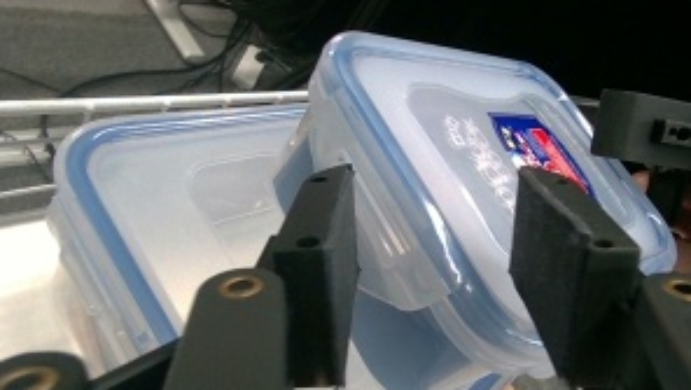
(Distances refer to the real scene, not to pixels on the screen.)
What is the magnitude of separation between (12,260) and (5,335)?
1.08 inches

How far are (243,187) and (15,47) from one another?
149.2 cm

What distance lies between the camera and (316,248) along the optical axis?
0.260 feet

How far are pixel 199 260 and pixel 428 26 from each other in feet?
4.481

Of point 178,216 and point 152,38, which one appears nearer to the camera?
point 178,216

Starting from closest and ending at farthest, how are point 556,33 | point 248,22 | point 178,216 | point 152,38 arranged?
1. point 178,216
2. point 556,33
3. point 152,38
4. point 248,22

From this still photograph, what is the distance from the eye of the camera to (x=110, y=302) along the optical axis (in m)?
0.124

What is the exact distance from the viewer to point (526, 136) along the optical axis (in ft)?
0.543

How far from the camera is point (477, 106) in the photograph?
0.159 metres

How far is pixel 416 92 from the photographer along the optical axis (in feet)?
0.472

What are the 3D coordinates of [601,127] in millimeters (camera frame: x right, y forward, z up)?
(88, 168, 24)

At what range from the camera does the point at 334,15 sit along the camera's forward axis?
1.664 meters

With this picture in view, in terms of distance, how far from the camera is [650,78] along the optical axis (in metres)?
0.995

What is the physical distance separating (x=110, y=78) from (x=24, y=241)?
1.425 meters

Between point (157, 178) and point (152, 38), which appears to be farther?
point (152, 38)

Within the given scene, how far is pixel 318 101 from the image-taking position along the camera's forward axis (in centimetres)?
12.2

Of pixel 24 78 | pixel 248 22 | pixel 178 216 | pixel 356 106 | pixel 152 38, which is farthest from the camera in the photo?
pixel 248 22

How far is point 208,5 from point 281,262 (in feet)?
6.677

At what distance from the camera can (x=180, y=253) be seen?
13.5 cm

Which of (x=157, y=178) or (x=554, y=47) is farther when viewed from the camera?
(x=554, y=47)

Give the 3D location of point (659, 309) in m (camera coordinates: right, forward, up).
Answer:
(0.042, 0.062, -0.015)

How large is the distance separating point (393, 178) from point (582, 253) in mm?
48

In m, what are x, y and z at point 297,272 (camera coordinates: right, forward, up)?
(-0.007, 0.079, -0.012)
